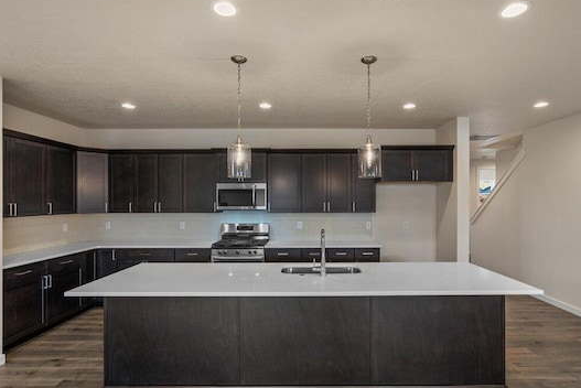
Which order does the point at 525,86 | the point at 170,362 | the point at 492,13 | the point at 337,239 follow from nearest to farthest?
the point at 492,13, the point at 170,362, the point at 525,86, the point at 337,239

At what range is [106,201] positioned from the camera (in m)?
5.35

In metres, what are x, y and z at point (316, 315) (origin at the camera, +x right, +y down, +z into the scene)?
(0.21, 0.95, 2.74)

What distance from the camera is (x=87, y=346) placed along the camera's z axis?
12.2 feet

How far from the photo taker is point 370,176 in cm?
297

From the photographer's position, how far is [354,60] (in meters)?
2.89

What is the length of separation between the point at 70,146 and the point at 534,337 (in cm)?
609

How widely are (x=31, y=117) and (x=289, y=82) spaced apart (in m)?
3.57

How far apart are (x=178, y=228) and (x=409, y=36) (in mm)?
4442

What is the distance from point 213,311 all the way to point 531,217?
5087mm

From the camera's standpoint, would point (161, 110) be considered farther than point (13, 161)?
Yes

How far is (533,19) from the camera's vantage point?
219cm

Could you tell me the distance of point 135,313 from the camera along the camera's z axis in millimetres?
2804

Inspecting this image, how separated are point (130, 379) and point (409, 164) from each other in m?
4.08

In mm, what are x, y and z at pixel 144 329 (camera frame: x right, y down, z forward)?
(-1119, 1044, 2794)

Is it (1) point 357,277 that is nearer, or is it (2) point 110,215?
(1) point 357,277

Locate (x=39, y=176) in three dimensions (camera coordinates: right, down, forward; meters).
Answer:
(-2.92, -0.20, 4.31)

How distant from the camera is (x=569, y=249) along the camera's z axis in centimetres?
461

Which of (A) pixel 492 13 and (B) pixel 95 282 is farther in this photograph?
(B) pixel 95 282

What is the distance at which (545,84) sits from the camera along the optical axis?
337 cm

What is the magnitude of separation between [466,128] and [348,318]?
3366mm

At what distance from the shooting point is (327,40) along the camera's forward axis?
2.55m

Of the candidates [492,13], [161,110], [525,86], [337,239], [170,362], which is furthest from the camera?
[337,239]
